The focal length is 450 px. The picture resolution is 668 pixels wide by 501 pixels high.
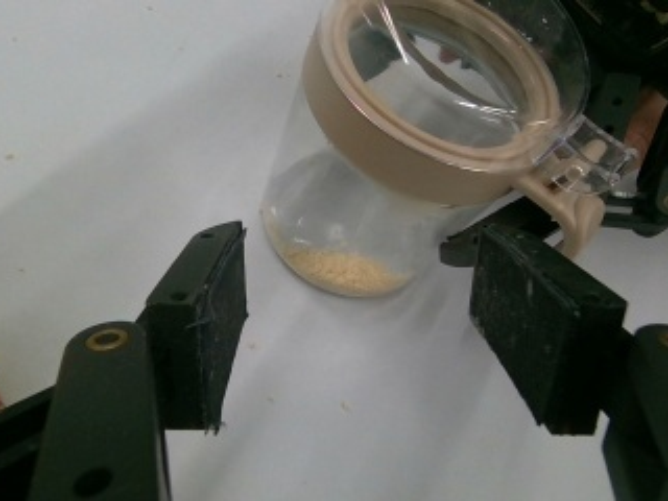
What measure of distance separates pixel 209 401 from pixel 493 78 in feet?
0.42

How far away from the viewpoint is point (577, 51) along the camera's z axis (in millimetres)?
147

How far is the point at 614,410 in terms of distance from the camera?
0.243 feet

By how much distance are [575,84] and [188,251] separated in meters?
0.13

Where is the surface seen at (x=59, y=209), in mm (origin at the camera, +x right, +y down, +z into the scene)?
(-108, -16, 171)

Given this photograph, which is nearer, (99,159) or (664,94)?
(664,94)

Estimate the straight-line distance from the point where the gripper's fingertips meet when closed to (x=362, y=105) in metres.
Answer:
0.04

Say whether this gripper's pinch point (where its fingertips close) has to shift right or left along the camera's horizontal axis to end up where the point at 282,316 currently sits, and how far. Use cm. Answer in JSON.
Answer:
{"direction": "left", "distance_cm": 2.6}

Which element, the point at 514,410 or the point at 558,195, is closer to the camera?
the point at 558,195

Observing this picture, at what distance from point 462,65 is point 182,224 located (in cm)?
12.1

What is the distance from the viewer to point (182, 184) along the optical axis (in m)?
0.19

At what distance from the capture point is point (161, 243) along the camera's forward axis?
7.03 inches

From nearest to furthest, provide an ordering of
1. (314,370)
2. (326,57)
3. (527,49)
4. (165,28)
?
1. (326,57)
2. (527,49)
3. (314,370)
4. (165,28)

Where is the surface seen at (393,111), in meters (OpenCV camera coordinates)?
(0.015, -0.036, 0.119)

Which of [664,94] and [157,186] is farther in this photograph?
[157,186]

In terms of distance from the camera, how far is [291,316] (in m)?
0.18

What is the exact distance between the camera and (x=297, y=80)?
0.24 metres

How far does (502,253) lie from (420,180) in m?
0.04

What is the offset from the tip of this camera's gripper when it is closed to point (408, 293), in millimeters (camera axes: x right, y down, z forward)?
(27, 13, 90)

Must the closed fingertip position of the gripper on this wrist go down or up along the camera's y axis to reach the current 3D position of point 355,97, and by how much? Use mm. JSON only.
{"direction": "up", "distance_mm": 46}

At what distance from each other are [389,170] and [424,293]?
9.4 centimetres

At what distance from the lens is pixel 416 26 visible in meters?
0.15

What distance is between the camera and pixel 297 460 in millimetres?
157

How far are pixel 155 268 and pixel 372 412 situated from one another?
100 millimetres

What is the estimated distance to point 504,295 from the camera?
94mm

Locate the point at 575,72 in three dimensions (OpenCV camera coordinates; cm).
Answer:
(7.6, -5.6, 14.5)

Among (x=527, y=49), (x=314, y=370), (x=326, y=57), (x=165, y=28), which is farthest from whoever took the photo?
(x=165, y=28)
